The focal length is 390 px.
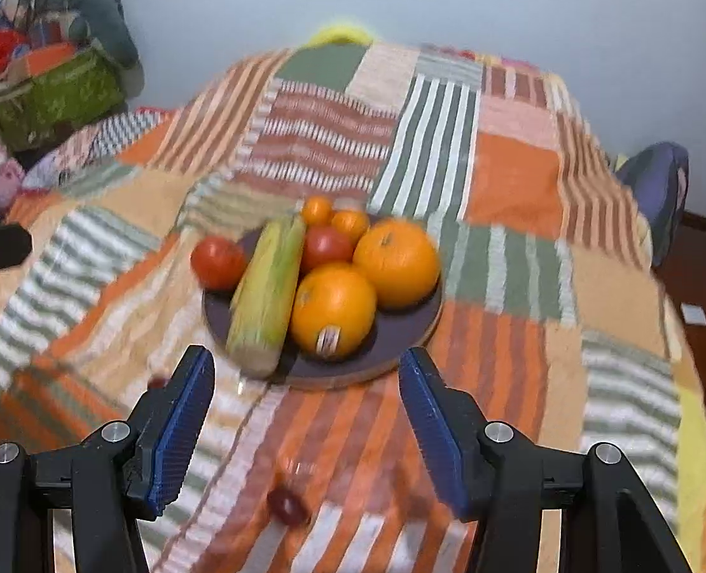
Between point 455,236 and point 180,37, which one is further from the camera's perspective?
point 180,37

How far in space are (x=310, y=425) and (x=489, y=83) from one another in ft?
1.856

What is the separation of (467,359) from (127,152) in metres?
0.524

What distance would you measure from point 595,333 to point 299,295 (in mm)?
245

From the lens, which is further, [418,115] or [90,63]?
[90,63]

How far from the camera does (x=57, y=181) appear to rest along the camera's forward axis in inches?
29.96

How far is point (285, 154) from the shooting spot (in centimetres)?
46.2

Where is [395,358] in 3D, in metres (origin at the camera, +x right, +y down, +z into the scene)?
(0.029, 0.048, 0.259)

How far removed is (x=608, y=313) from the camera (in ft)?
0.994

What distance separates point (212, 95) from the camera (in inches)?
20.01

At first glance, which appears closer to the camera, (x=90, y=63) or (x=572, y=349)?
(x=572, y=349)

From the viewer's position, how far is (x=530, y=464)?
6.8 centimetres

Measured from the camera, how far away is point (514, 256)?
345 millimetres

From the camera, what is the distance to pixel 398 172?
45.3 centimetres

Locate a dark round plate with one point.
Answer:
(382,357)

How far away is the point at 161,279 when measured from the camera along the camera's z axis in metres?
0.338

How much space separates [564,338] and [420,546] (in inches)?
7.63

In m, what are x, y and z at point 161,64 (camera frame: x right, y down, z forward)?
(-0.761, -0.906, 1.274)

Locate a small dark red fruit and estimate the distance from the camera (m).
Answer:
[287,504], 0.189 m
